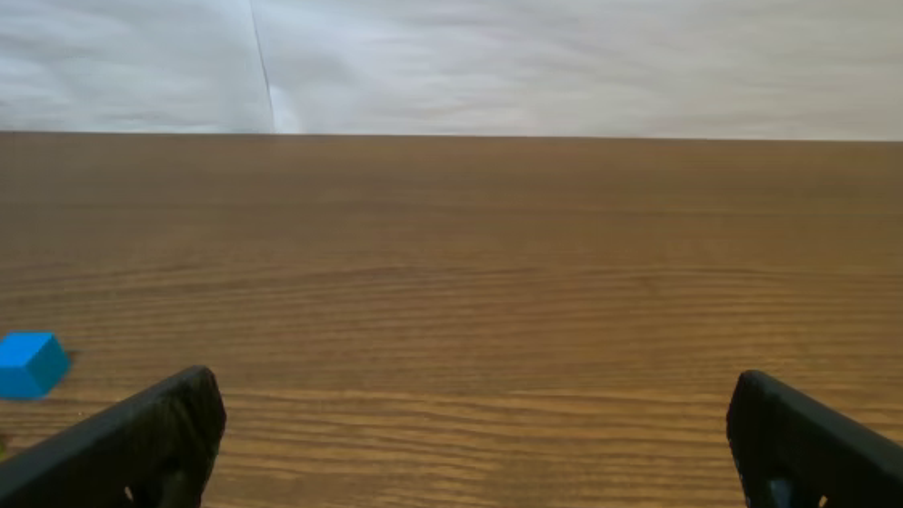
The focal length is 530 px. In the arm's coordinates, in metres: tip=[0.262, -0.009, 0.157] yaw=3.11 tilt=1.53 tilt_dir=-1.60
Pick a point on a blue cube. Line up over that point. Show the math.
Blue cube: pixel (24, 362)
Where the gripper would land: below the image
Error right in the image ≈ -0.256 m
Error up in the image ≈ 0.139 m
Image right, in the arm's axes = (cos(yaw), sin(yaw)) = (cos(3.11), sin(3.11)) = (-1.000, 0.032)
Image up, in the arm's axes = (-sin(yaw), cos(yaw)) = (-0.032, -1.000)
Move = error right * image right + error up * image up = -0.256 * (-1.000, 0.032) + 0.139 * (-0.032, -1.000) = (0.252, -0.147) m
New position = tip + move = (0.262, -0.009) + (0.252, -0.147) = (0.514, -0.156) m
Distance to move = sqrt(0.252^2 + (-0.147)^2) = 0.292 m
Lined up before moving (within 0.02 m)? 0.292 >= 0.02, so no
